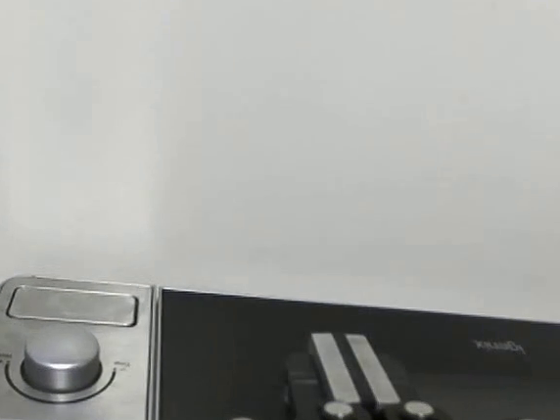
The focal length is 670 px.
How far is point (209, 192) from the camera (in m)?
0.34
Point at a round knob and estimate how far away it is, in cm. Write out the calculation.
Position in the image: (63, 347)
Edges: (23, 359), (99, 359)
Size in pixels = 99 − 23 = 76 px
Real size ≈ 3.0 cm
Depth = focal length × real size ÷ size in pixels = 670 × 3.0 ÷ 76 = 26.4 cm
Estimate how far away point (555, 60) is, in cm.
31.4
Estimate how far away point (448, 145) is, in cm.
33.4
